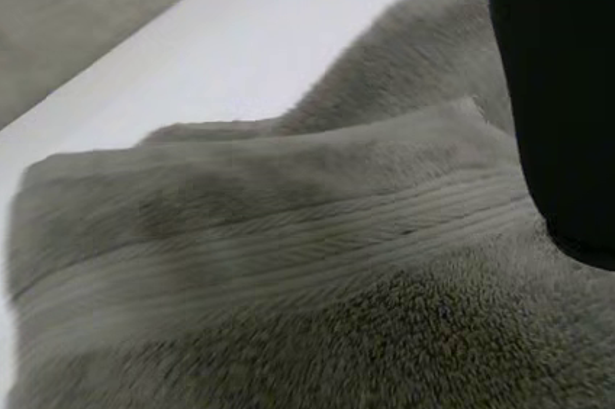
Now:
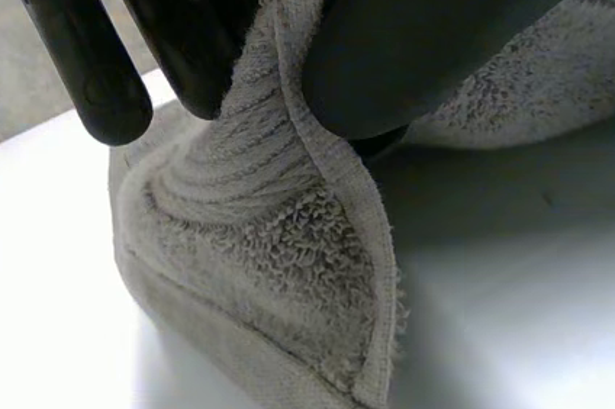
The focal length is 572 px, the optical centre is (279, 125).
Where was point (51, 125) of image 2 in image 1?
out of view
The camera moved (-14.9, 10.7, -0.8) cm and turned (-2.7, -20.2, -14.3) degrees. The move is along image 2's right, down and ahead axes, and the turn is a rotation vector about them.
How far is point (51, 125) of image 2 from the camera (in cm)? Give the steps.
Same point in image 1: out of view, so can't triangulate
Depth: about 62.4 cm
